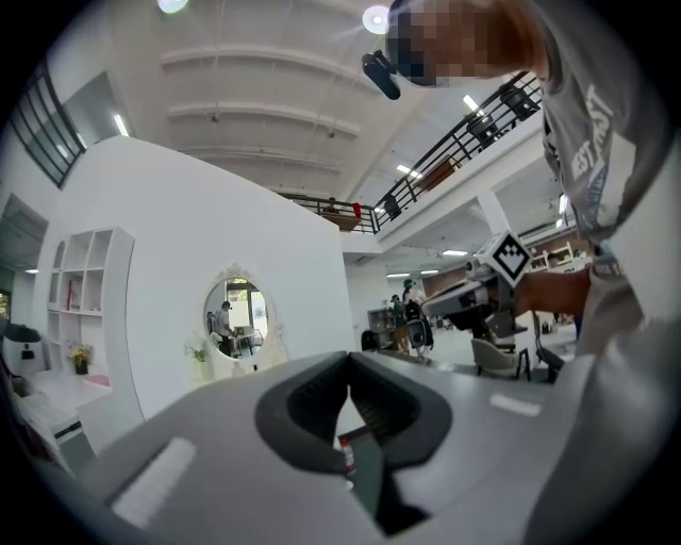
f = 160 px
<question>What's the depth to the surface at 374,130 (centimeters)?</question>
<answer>Its depth is about 370.0 cm.</answer>
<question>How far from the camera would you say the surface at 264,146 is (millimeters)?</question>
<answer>About 4094 mm from the camera.</answer>
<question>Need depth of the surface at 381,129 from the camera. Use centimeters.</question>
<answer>I'd say 346.3 cm.</answer>
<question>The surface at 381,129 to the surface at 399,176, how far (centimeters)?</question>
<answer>Close to 234.2 cm.</answer>
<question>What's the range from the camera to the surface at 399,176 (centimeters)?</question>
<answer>Approximately 550.5 cm.</answer>
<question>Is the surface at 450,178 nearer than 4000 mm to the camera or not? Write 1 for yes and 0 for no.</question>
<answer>1</answer>
